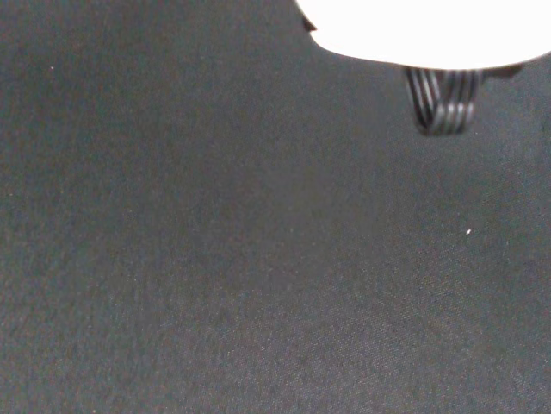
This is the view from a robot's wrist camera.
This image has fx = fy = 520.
the depth at pixel column 22, row 198? -> 21.0 cm
the depth at pixel column 430, row 141? -> 20.9 cm
the depth at pixel column 226, row 251? -> 20.8 cm
the depth at pixel column 535, row 136? -> 20.8 cm
